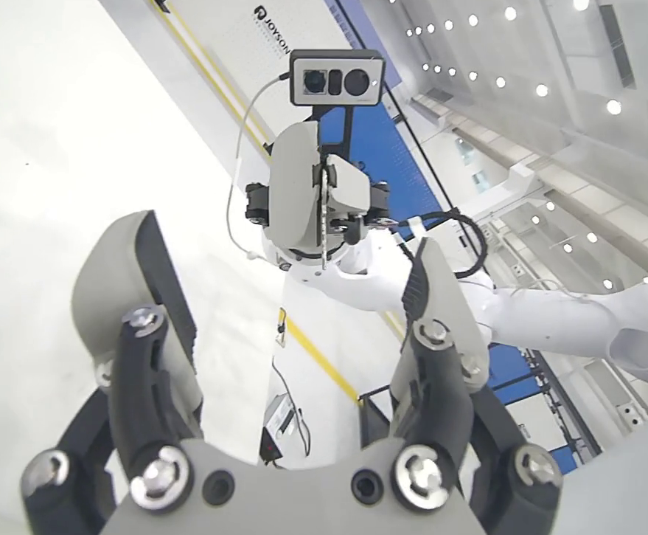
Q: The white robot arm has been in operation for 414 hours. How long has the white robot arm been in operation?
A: The white robot arm has been in operation for 414 hours.
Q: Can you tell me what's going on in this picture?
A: A gripper in the foreground faces a white robot arm whose own gripper holds a thin piece, beside a white surface in a bright indoor space with ceiling lights.
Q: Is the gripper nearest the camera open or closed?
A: It's open.
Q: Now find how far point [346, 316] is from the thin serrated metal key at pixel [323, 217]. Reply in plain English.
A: They're about 9 ft apart.
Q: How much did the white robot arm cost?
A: I can't tell the robot arm's price from the photo.
